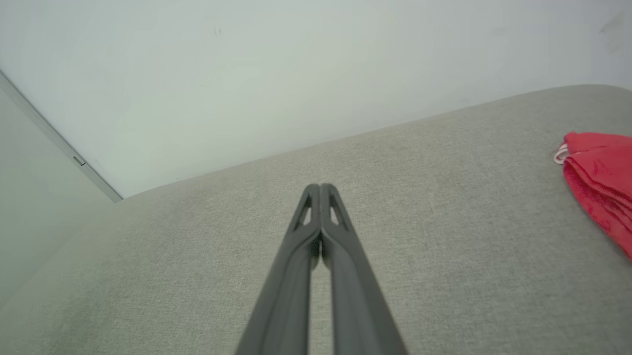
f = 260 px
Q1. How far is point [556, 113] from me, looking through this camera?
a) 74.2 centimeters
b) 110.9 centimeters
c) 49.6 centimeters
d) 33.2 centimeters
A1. d) 33.2 centimeters

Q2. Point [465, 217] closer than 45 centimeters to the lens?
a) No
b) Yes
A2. b) Yes

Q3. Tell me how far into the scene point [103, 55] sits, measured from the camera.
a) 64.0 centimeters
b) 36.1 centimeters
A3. a) 64.0 centimeters

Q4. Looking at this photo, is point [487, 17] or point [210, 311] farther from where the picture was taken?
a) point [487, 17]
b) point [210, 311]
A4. a) point [487, 17]

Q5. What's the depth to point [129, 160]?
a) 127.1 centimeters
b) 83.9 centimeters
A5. b) 83.9 centimeters

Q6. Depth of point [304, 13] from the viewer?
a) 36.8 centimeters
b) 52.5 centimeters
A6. b) 52.5 centimeters

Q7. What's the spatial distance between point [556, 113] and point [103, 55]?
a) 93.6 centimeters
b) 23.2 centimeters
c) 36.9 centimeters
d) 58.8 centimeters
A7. a) 93.6 centimeters

